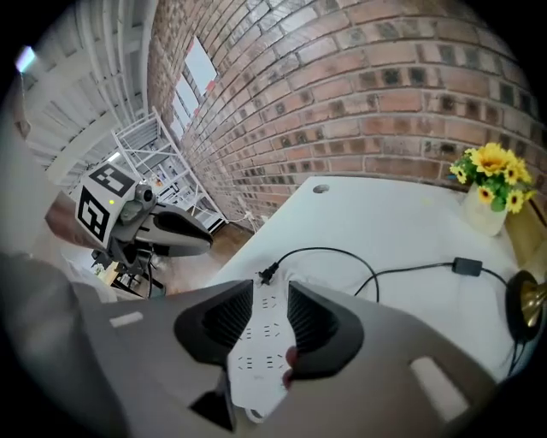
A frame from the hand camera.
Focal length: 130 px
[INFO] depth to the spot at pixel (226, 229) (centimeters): 194.2
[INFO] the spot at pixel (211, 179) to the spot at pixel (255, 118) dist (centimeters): 101.0
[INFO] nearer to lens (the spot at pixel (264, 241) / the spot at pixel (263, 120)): spot at pixel (264, 241)
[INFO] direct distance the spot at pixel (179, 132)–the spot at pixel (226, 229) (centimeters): 144.8
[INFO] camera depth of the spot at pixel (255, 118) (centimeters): 47.9
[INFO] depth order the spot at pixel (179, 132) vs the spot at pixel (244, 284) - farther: spot at pixel (179, 132)
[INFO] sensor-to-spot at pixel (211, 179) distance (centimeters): 129.8
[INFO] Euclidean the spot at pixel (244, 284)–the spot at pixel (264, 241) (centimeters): 23.4
